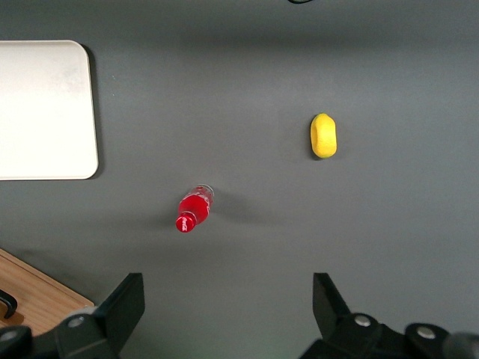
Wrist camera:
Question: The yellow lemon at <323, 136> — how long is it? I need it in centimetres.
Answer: 8.6 cm

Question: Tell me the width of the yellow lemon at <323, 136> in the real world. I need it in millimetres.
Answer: 49 mm

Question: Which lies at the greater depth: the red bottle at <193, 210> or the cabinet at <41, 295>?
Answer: the cabinet

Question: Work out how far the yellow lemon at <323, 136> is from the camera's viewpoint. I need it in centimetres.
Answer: 53.8 cm

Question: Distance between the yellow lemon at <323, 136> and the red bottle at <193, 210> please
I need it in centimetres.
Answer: 27.6 cm

